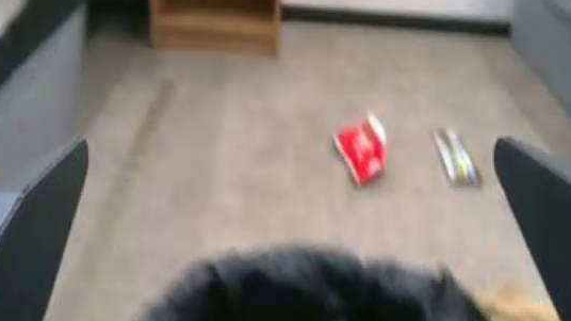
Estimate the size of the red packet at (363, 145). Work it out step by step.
True size: about 11.7 cm
Edge pixels: (353, 126), (379, 174)
Size in the image = sqrt((379 - 353)^2 + (174 - 126)^2) = 55 px
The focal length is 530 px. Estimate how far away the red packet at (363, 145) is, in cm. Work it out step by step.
Depth = focal length * true size / size in the image = 530 * 11.7 / 55 = 112.7 cm
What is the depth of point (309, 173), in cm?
112.6
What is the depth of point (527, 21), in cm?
164.0
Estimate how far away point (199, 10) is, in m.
1.713
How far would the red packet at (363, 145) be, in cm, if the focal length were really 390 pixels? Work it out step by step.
Depth = focal length * true size / size in the image = 390 * 11.7 / 55 = 83.0 cm
